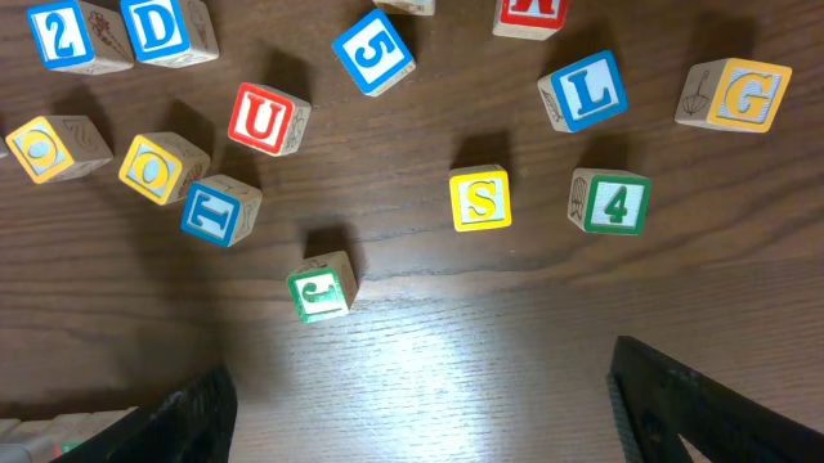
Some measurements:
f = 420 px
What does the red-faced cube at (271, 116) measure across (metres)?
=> 0.037 metres.
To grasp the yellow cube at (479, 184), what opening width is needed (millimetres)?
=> 29 millimetres.
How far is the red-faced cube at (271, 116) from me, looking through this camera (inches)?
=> 8.5 inches.
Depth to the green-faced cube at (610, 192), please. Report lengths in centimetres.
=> 21.2 centimetres.
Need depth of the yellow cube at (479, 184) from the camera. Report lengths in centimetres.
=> 21.6 centimetres.
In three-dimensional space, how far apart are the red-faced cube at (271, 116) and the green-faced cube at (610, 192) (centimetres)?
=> 17.9 centimetres.
